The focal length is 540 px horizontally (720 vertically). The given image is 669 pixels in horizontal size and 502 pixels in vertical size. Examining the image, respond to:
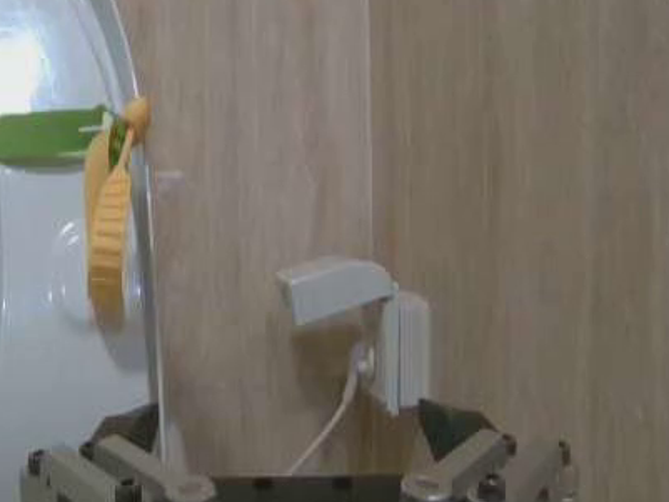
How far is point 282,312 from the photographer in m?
0.66

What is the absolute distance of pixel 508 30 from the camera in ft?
1.55

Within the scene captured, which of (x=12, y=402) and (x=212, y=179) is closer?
(x=12, y=402)

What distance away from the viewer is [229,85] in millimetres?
650

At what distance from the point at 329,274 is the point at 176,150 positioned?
0.733ft

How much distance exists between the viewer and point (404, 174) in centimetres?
65.1

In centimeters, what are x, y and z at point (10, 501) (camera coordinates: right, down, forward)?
(-17.3, 10.1, 26.7)

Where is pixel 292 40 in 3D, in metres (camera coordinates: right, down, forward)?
(-0.054, -0.200, 0.678)

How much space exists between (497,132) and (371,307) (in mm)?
242

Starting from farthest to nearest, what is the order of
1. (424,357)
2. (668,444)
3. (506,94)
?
(424,357) > (506,94) > (668,444)

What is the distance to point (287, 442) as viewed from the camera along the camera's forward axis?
66.1 cm

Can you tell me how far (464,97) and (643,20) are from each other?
0.20 meters

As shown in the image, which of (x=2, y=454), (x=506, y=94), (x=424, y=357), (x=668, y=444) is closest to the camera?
(x=2, y=454)

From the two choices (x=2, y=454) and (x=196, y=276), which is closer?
(x=2, y=454)

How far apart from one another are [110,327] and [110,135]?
0.271 ft

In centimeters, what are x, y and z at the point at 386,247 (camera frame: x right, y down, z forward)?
(6.2, -0.3, 68.2)

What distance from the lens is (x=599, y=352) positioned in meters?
0.38

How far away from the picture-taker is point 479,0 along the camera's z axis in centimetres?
51.4

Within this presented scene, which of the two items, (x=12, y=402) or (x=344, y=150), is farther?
(x=344, y=150)

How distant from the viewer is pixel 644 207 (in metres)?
0.34

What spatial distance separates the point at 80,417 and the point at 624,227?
338 millimetres

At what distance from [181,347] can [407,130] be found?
330 mm

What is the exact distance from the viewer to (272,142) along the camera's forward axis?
66.2 centimetres
